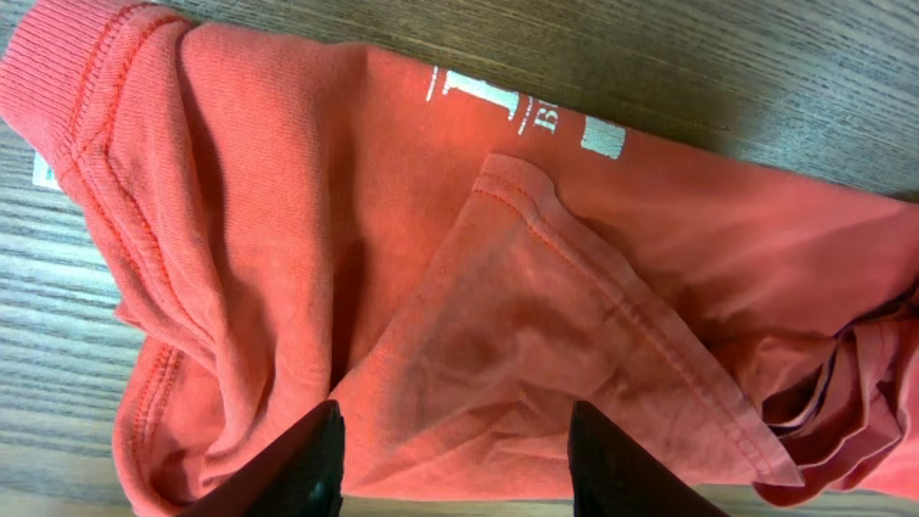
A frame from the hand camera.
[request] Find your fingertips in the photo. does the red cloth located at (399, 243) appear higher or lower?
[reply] higher
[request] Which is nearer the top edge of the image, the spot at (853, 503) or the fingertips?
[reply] the fingertips
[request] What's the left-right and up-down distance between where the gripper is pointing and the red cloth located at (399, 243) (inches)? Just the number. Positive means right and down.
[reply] -0.7, -0.4
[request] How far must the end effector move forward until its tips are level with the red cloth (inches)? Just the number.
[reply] 2.6
